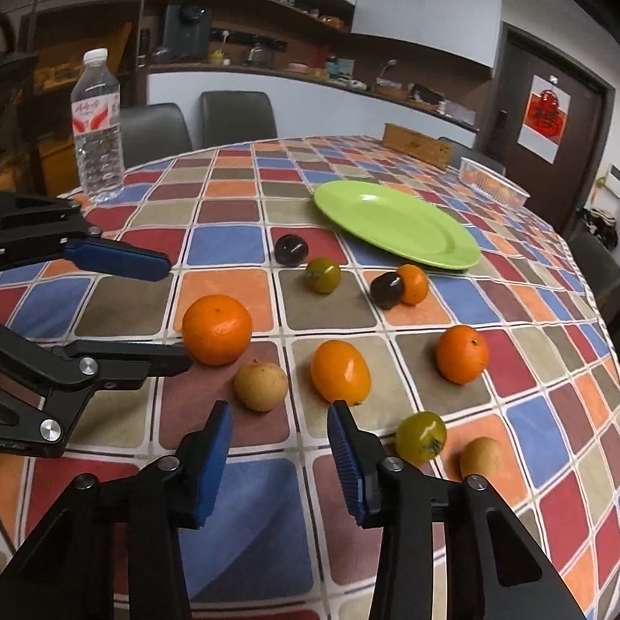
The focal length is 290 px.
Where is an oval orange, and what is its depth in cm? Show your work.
Pixel: (340, 372)
Edge pixels: (309, 372), (370, 372)
Apparent size = 370 − 309 = 61 px
Actual size ≈ 3.2 cm
Distance from the camera = focal length × actual size ÷ apparent size = 290 × 3.2 ÷ 61 = 15.2 cm
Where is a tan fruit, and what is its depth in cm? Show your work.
Pixel: (260, 385)
Edge pixels: (233, 386), (287, 386)
Apparent size = 287 − 233 = 54 px
Actual size ≈ 2.7 cm
Distance from the camera = focal length × actual size ÷ apparent size = 290 × 2.7 ÷ 54 = 14.5 cm
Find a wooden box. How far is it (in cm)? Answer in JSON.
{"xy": [417, 143], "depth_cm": 78.3}
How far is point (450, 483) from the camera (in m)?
0.070
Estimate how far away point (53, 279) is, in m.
0.205
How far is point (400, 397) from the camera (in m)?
0.165
